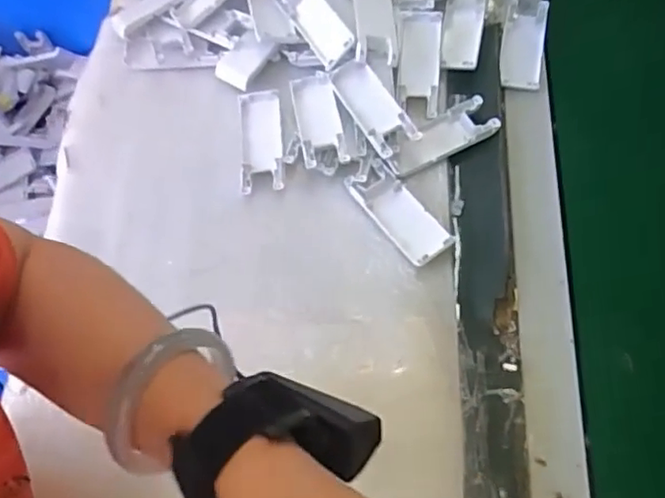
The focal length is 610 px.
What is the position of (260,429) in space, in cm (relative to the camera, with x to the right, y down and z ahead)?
(-3.0, 7.5, 25.4)

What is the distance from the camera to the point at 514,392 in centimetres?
46.1

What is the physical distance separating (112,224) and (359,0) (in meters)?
0.33

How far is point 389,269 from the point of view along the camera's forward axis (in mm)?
502

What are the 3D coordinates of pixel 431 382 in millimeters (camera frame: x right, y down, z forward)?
(75, 100, 462)

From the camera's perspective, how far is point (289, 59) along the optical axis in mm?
591

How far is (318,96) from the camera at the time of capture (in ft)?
1.87

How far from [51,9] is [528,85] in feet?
2.09

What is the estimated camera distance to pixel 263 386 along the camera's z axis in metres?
0.28

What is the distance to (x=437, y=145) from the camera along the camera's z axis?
1.817ft

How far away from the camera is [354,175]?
0.54 meters

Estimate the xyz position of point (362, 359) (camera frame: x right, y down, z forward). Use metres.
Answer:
(0.023, 0.085, 0.471)

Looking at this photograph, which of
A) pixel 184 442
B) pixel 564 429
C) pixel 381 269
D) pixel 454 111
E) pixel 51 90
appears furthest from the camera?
pixel 51 90

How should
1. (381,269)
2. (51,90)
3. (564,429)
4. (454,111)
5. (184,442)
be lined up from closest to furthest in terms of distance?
(184,442)
(564,429)
(381,269)
(454,111)
(51,90)

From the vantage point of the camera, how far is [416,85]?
57.0 cm

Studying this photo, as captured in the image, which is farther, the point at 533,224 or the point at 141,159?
the point at 141,159

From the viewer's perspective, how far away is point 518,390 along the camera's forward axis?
0.46m

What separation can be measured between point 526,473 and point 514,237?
185 mm

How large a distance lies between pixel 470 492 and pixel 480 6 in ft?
1.51

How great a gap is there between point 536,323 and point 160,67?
430mm

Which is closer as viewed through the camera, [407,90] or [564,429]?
[564,429]

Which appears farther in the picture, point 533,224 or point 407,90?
point 407,90

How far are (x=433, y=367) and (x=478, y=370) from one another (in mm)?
36
